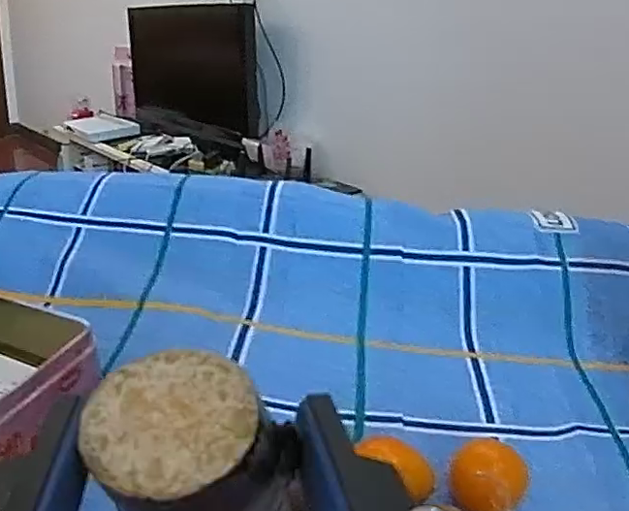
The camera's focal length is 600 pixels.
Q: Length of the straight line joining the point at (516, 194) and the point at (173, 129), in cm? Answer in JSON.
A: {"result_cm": 135.4}
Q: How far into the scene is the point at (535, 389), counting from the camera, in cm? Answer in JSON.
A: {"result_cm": 34.9}
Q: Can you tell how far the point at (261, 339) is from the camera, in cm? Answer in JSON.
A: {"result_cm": 38.0}
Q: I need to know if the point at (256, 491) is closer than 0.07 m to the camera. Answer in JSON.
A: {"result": false}
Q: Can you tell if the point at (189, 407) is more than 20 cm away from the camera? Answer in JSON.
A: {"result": false}
